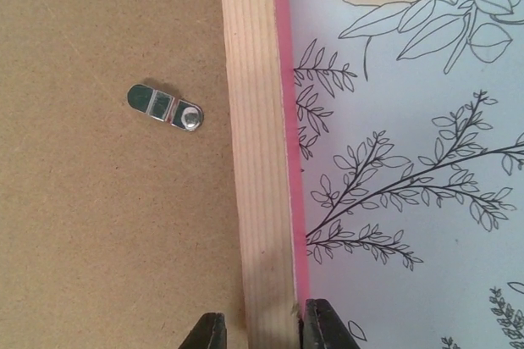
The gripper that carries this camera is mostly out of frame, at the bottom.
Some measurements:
Q: Next target the small metal clip at (168, 108): what gripper-frame move gets the fingertips there?
A: 0.9 in to the left, 2.0 in up, 1.3 in forward
Q: In which lateral direction, left or right, does the brown backing board at (61, 241) sit relative to the gripper?
A: left
Q: What is the depth gap between the gripper fingertips and the brown backing board at (61, 241), along the approach direction only?
A: around 1.4 in
